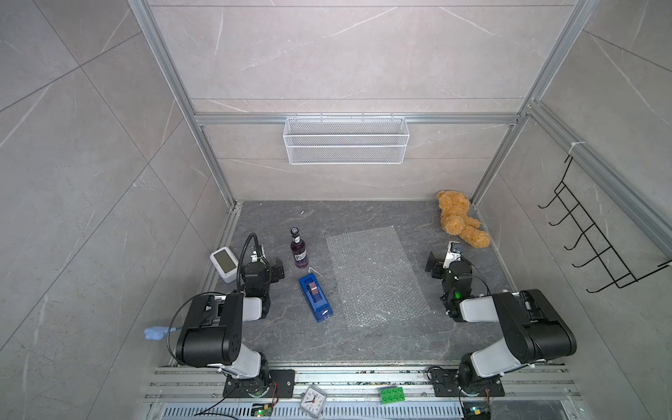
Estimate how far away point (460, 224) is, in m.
0.950
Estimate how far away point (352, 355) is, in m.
0.805
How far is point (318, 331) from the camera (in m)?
0.850
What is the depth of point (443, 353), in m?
0.808
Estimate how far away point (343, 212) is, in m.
1.192
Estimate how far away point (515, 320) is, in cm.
47.4
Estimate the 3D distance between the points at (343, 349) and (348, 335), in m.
0.046
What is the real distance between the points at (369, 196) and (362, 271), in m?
0.418
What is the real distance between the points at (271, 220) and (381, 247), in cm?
50.8
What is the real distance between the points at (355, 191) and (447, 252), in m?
0.548
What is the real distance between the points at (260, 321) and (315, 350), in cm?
21.6
